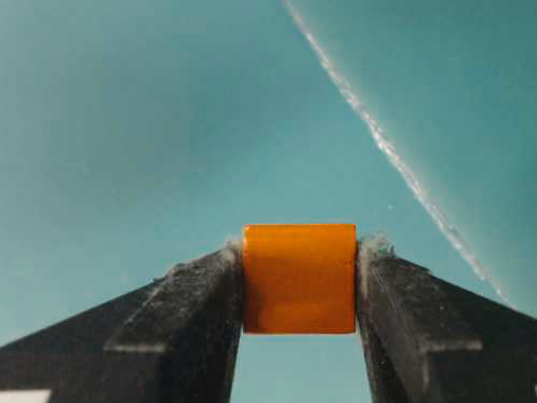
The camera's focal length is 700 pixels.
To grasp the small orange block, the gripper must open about 2.2 centimetres.
